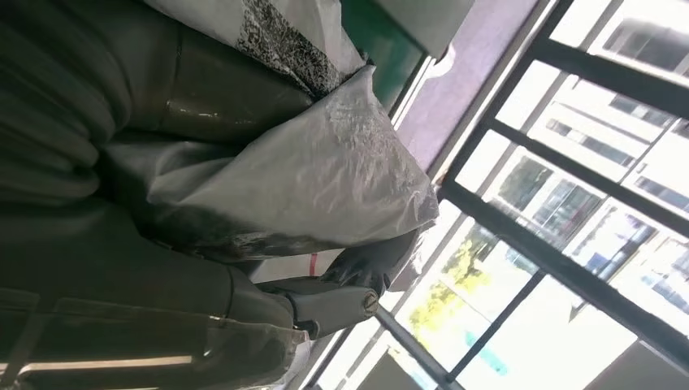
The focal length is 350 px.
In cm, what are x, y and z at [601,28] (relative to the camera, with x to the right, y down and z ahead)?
(137.0, -91.1, 183.6)

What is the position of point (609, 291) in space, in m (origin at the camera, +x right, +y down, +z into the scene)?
(1.328, 0.457, 1.725)

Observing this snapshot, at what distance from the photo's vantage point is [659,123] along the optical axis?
1.68 m

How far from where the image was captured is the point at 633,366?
5.308 feet

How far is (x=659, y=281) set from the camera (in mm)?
1621

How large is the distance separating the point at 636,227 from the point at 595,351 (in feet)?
2.11

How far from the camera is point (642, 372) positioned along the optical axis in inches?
62.79

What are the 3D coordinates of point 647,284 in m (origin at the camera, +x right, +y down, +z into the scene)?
(1.446, 0.404, 1.643)

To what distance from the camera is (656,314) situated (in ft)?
5.29

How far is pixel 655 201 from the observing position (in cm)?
165.6

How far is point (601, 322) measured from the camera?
171.9cm

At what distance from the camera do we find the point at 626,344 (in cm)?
165.3

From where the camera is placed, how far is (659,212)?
1645 millimetres

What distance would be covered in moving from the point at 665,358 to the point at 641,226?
0.60 meters

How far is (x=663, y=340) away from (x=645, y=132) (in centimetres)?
97.6
